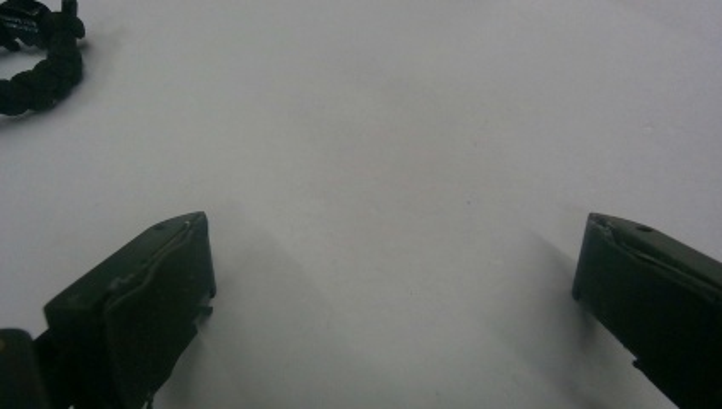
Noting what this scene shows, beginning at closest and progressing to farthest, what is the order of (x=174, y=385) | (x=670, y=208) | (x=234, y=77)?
1. (x=174, y=385)
2. (x=670, y=208)
3. (x=234, y=77)

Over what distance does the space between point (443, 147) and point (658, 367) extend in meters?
0.076

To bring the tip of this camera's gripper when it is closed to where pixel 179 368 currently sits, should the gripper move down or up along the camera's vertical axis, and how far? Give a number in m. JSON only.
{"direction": "down", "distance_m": 0.033}

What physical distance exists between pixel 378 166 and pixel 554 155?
5.6cm

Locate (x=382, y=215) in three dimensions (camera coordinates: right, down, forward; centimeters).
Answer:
(0.6, 0.3, 10.7)

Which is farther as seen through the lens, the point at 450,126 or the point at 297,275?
the point at 450,126

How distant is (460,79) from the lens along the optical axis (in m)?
0.131

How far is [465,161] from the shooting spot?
11.6cm

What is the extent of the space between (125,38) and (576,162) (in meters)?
0.167

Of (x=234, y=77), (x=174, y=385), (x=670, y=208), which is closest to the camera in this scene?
(x=174, y=385)

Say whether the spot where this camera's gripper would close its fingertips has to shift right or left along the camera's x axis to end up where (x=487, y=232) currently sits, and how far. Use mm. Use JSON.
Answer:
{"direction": "right", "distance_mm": 27}

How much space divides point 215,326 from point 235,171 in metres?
0.046

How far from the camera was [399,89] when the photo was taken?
0.423 ft

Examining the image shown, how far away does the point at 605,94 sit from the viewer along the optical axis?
0.426 feet

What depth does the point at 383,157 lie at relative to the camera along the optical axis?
0.116m

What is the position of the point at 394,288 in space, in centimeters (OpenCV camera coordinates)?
(0.9, 2.2, 9.8)

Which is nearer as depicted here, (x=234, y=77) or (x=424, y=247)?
(x=424, y=247)

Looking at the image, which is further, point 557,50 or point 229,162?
point 557,50

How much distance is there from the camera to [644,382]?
89 millimetres

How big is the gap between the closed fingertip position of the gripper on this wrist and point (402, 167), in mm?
18

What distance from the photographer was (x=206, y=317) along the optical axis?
0.094 meters

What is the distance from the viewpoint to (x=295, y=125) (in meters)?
0.122

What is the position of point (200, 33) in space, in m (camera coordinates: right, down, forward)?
(-0.061, -0.065, 0.141)

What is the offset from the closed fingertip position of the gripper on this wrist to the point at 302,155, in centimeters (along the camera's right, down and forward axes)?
(-2.7, -2.2, 0.4)

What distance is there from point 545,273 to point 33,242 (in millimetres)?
142

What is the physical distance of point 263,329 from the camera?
0.305 feet

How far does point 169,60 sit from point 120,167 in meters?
0.046
